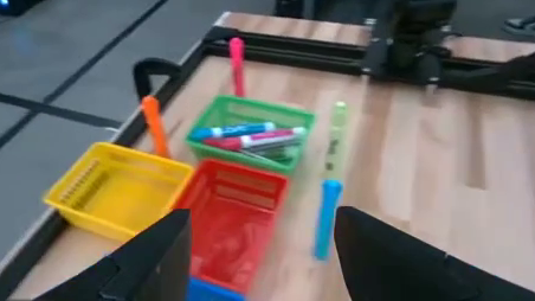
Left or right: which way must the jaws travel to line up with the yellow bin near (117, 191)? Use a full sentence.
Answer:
To grasp the yellow bin near (117, 191), the jaws have to slide left.
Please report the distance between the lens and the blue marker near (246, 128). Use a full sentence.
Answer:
The z-distance from the camera to the blue marker near (246, 128) is 533 mm.
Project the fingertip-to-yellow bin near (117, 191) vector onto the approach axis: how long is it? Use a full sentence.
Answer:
Along the tool axis, the yellow bin near (117, 191) sits beyond the tool tip by 381 mm.
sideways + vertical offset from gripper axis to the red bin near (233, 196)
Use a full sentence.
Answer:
Move the gripper 9 mm to the left and 158 mm down.
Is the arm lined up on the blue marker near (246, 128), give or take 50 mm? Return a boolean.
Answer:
False
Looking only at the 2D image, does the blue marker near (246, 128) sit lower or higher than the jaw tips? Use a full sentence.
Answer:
The blue marker near (246, 128) is higher in the 2D image.
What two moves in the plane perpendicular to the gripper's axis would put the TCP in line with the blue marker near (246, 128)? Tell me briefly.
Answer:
Go 9 mm to the right and 85 mm down.
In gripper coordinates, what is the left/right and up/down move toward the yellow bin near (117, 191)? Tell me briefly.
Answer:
Move 168 mm to the left and 164 mm down.
